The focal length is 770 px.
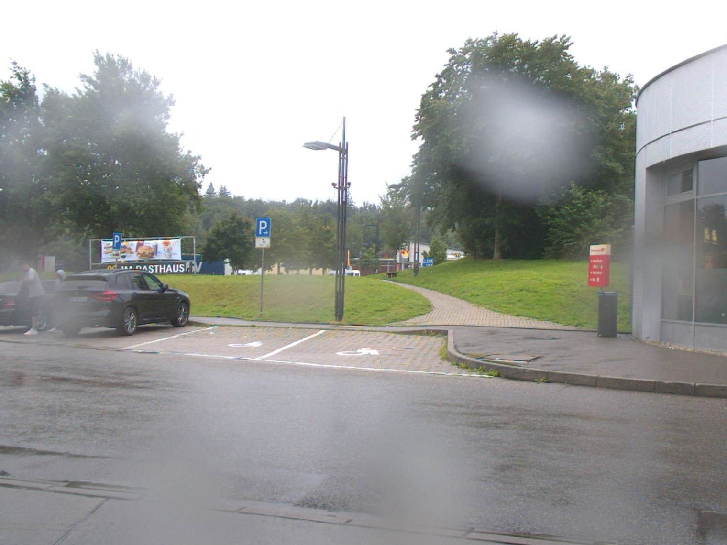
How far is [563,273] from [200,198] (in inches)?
1217

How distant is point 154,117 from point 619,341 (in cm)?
4285

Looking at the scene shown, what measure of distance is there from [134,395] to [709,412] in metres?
7.02

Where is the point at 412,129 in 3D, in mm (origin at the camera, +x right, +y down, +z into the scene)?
(2729, -7579, 42873)

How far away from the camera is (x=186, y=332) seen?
21635 mm

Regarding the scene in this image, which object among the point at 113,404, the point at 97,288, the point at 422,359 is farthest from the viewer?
the point at 97,288

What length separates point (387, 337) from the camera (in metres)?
18.8

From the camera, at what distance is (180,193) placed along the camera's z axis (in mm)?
63568

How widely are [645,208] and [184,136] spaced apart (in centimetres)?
5202

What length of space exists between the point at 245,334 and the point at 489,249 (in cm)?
3244

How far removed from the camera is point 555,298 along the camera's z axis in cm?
2736

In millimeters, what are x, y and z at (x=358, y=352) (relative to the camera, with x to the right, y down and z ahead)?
(-87, 1537, 15676)

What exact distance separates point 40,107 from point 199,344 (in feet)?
143

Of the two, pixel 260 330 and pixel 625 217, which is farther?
pixel 625 217

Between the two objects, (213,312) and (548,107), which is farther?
(548,107)

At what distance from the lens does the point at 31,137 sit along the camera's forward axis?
57004 mm

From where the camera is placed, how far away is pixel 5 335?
21495 millimetres

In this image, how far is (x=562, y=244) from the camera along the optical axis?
43.4 m

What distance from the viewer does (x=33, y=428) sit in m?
7.92

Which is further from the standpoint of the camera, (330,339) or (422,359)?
(330,339)

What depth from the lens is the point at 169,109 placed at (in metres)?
57.9

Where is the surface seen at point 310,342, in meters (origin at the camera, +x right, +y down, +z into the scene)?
(-1.21, 1.53, 17.79)

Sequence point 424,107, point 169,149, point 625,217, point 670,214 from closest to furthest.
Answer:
point 670,214 < point 625,217 < point 424,107 < point 169,149
